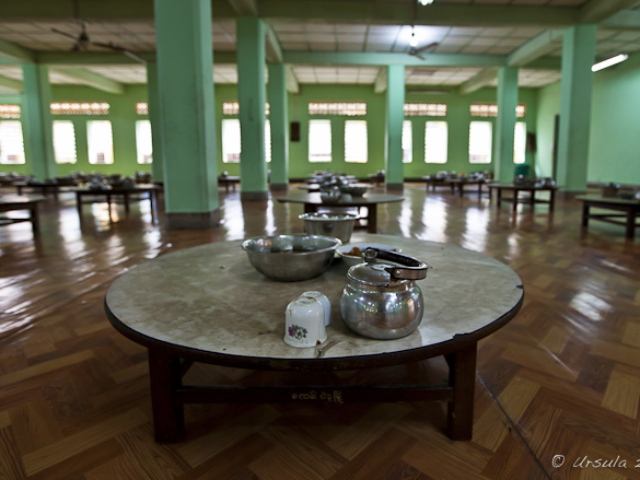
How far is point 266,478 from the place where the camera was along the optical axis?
1045 mm

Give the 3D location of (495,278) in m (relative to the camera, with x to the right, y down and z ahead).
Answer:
(0.55, 0.12, 1.36)

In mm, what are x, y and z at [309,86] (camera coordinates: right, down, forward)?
(-413, -5741, 16233)

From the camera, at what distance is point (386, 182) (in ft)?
39.7

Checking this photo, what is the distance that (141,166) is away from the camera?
16.6m

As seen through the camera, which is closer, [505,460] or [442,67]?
[505,460]

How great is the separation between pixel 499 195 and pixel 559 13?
13.2ft

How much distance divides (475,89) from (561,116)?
6.95m

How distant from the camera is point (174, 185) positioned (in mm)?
5005

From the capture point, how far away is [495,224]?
17.4 ft

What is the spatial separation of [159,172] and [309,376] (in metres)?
10.8

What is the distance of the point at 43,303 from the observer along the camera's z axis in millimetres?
2373

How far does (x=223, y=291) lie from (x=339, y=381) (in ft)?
1.77

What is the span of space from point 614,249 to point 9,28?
11741 millimetres

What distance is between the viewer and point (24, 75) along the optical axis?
11.2 metres

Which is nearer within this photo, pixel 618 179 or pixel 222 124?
pixel 618 179

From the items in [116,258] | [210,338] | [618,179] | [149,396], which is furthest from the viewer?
[618,179]

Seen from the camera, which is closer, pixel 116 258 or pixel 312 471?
pixel 312 471

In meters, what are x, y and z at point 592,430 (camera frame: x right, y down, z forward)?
(0.78, 0.54, 1.24)

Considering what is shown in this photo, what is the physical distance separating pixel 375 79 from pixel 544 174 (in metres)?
7.16

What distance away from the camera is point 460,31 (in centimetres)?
957

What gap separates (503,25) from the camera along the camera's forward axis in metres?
8.59

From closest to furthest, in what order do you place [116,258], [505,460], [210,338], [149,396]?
[210,338]
[505,460]
[149,396]
[116,258]
